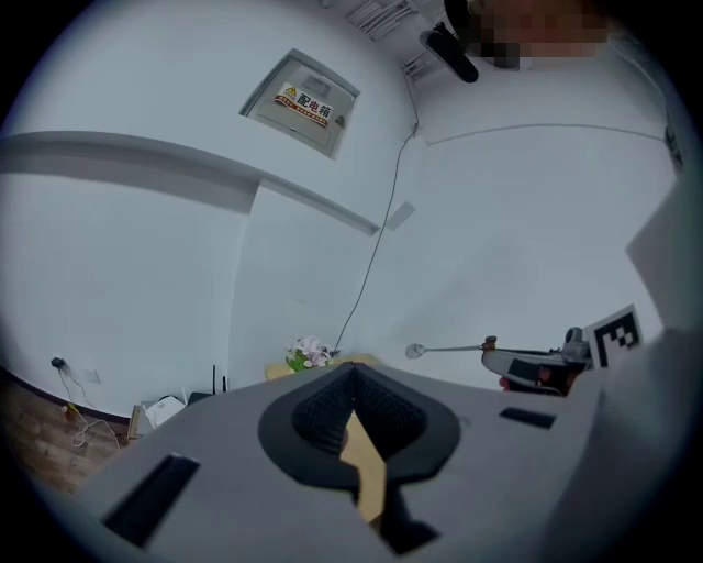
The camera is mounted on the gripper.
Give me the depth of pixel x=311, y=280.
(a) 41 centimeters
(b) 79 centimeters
b
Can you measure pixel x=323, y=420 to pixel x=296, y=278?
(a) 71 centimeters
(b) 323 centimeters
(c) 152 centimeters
a
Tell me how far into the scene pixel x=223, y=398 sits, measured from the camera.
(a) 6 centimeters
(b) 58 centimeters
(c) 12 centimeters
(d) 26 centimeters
a
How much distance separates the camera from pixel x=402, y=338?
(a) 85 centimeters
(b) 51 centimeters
a
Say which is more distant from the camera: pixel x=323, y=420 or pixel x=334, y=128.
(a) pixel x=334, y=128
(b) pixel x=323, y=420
a
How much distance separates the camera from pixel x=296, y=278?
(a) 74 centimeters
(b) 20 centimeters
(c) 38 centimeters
a
